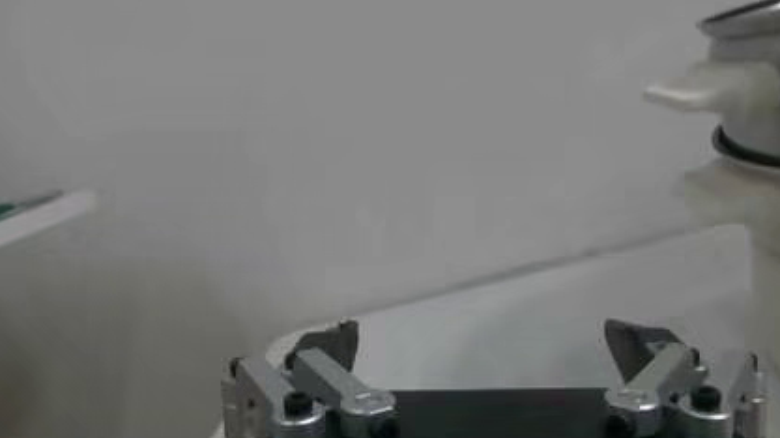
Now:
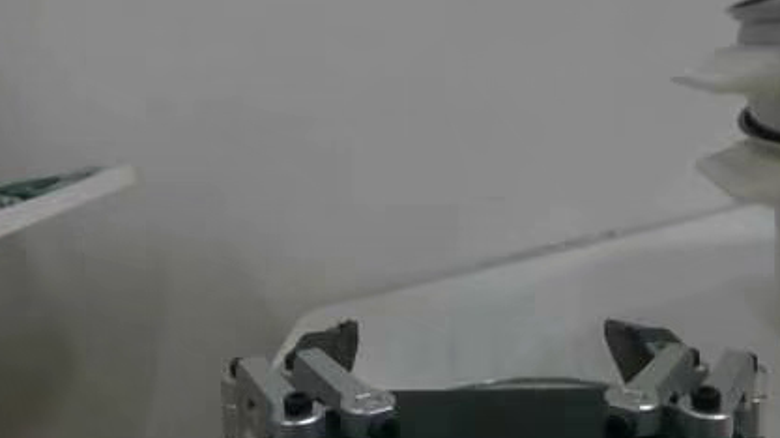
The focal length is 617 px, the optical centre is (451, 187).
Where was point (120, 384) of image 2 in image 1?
[88, 414]
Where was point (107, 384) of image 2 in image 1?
[74, 415]
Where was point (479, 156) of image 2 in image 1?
[455, 175]
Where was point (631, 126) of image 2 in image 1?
[609, 143]
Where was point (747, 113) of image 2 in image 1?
[720, 131]
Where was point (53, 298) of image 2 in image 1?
[17, 326]
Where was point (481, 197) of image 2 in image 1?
[458, 217]
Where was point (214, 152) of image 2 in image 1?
[183, 173]
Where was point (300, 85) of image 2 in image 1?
[271, 104]
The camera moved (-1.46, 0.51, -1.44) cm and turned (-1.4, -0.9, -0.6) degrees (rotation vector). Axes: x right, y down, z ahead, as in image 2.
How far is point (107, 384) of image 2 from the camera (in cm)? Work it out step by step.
Match in image 1: (74, 415)
Lens distortion: small
With the camera's turn undone = (74, 415) rotated by (1.4, 0.9, 0.6) degrees = (88, 392)
Parallax in x = 88 - 107 = -19 px
Pixels from centre = 88 - 451 = -363 px
Depth = (focal length × move right - pixels from centre × move ahead) / parallax = (617 × (-1.46) - (-363) × (-1.44)) / (-19) = (-900.82 - 522.72) / (-19) = -1423.54 / (-19) = 74.9 cm
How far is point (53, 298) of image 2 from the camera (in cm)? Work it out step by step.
Match in image 1: (17, 326)
Lens distortion: small
With the camera's turn undone = (17, 326) rotated by (1.4, 0.9, 0.6) degrees = (32, 304)
Parallax in x = 32 - 53 = -21 px
Pixels from centre = 32 - 451 = -419 px
Depth = (focal length × move right - pixels from centre × move ahead) / parallax = (617 × (-1.46) - (-419) × (-1.44)) / (-21) = (-900.82 - 603.36) / (-21) = -1504.18 / (-21) = 71.6 cm
